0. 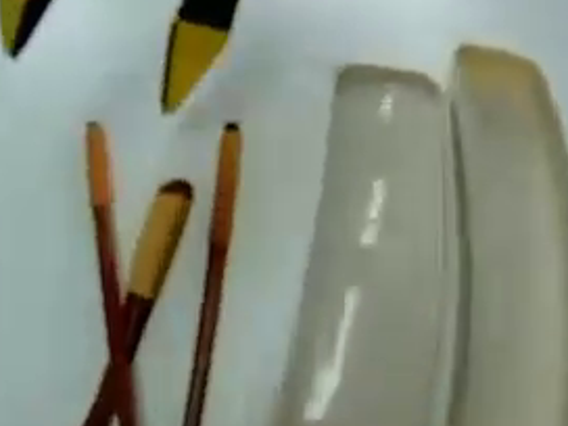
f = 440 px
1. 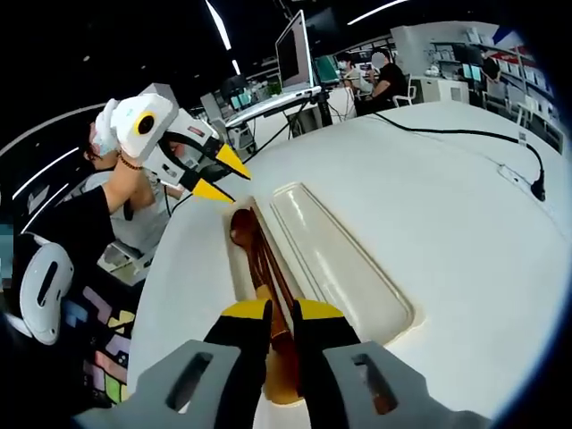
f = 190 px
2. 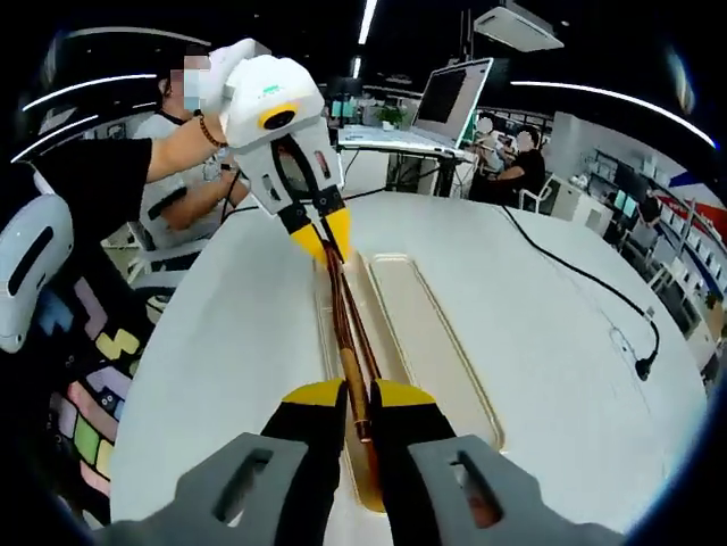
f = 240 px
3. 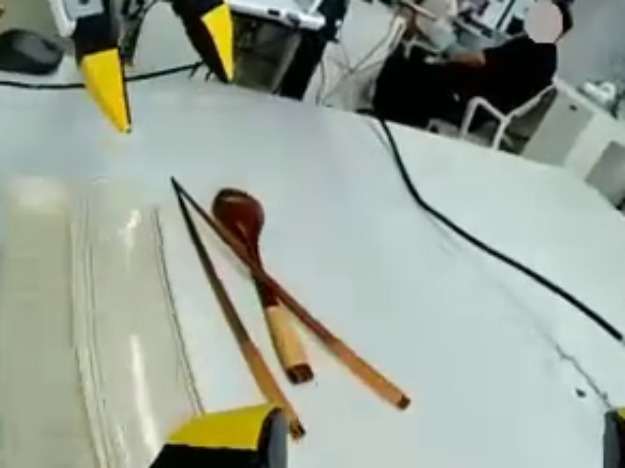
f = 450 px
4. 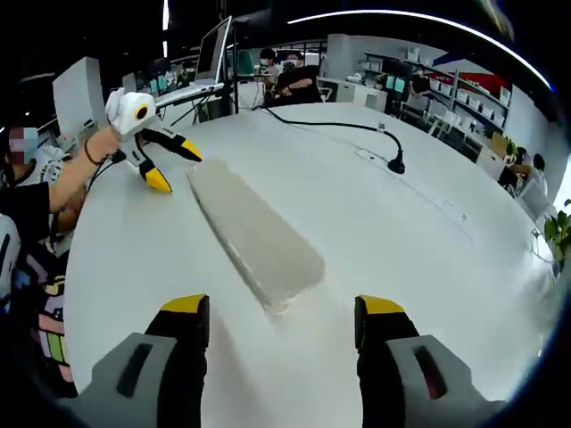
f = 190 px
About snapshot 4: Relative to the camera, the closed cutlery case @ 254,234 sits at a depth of 195 millimetres.
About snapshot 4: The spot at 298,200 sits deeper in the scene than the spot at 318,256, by 63 millimetres.
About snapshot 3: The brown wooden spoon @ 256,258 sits 322 millimetres from the camera.
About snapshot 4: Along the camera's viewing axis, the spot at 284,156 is 332 millimetres out.
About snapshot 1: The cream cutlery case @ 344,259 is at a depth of 156 millimetres.
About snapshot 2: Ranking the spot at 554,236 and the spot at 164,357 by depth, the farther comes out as the spot at 554,236.
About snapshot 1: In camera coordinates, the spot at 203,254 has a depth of 233 millimetres.
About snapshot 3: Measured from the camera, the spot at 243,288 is 303 millimetres away.
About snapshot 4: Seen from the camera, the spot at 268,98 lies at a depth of 1920 millimetres.
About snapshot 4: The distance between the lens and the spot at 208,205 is 228 millimetres.
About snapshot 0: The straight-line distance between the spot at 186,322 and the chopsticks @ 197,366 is 18 millimetres.
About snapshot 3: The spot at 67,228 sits 279 millimetres from the camera.
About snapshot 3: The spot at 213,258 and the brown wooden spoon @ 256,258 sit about 31 millimetres from each other.
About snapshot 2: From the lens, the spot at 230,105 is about 117 millimetres away.
